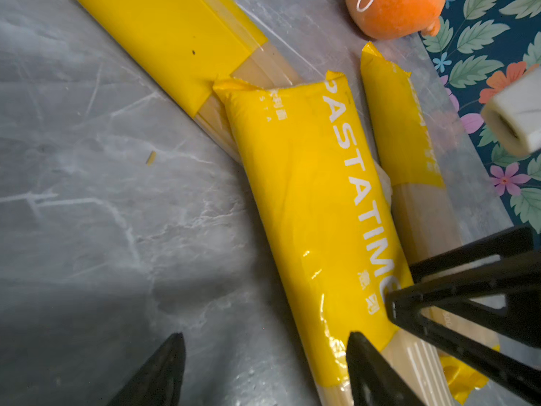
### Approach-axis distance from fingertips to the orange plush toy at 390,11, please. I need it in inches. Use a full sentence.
Moving straight along its axis, the tool tip reaches the level of the orange plush toy at 390,11 after 10.2 inches.

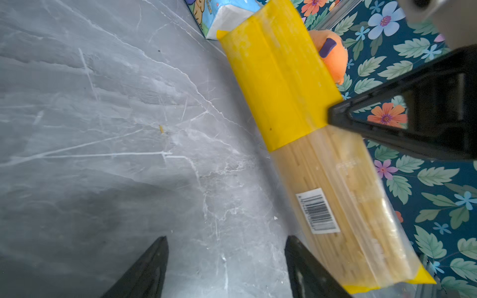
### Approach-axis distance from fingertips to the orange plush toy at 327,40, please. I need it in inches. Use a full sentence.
Moving straight along its axis, the tool tip reaches the level of the orange plush toy at 327,40 after 11.8 inches.

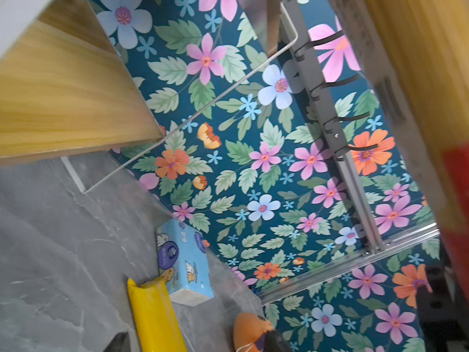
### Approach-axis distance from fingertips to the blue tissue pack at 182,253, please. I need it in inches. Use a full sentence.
Moving straight along its axis, the tool tip reaches the level of the blue tissue pack at 182,253 after 12.7 inches.

